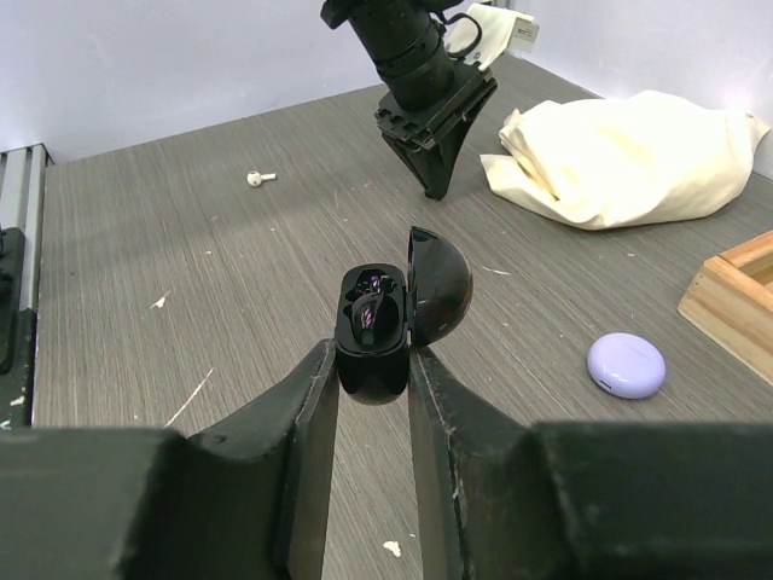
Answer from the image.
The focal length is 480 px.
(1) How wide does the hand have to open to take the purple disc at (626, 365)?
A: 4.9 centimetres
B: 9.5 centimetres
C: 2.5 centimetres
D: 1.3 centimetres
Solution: A: 4.9 centimetres
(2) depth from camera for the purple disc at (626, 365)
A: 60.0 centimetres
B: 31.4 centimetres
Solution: B: 31.4 centimetres
